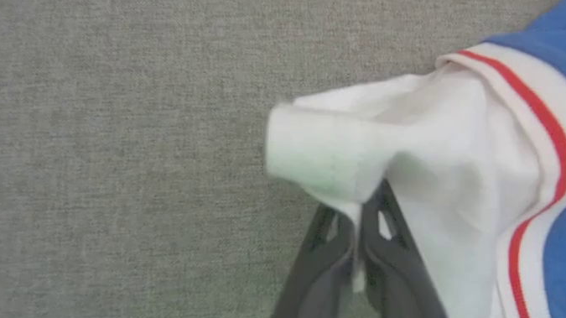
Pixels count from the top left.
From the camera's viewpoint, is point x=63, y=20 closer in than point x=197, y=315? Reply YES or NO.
NO.

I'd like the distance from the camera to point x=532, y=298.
Roughly 5.3 inches.

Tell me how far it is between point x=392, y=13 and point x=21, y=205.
Roughly 6.0 inches.

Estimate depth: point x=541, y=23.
Roughly 6.2 inches.

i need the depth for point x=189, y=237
Roughly 5.7 inches.

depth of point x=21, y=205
Roughly 5.9 inches.

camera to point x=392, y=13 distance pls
Roughly 6.5 inches.

